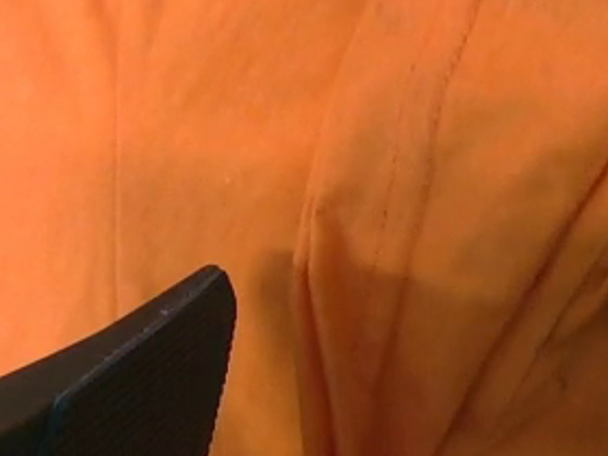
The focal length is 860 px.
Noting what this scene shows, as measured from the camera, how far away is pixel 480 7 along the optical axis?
0.462 ft

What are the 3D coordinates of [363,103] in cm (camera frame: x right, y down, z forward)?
(1.1, -2.2, 14.9)

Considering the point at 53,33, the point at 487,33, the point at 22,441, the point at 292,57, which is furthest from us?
the point at 53,33

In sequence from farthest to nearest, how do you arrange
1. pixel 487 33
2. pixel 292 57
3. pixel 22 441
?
1. pixel 292 57
2. pixel 487 33
3. pixel 22 441

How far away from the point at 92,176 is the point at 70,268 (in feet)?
0.07

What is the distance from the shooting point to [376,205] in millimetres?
149

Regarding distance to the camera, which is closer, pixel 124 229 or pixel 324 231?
pixel 324 231

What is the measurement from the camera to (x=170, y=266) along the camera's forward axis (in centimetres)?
17.6

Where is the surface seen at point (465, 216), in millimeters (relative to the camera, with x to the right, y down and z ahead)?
(28, -2, 144)

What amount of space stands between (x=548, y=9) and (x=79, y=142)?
0.327ft

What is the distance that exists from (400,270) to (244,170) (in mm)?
38

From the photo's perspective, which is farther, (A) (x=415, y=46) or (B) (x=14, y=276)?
(B) (x=14, y=276)

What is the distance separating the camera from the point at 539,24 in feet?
0.45

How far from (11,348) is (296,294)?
7.1 centimetres

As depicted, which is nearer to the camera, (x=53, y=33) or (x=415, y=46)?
(x=415, y=46)

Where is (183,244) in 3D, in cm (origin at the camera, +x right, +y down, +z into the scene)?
(-2.3, 0.3, 17.4)

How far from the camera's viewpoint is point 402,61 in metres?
0.15

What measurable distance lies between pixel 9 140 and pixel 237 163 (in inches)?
2.12

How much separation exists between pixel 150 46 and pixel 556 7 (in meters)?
0.08

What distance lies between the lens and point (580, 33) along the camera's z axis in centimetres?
13.5

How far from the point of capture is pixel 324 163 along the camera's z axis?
0.15 meters

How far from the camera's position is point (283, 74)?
163 millimetres

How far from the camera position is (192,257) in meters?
0.17
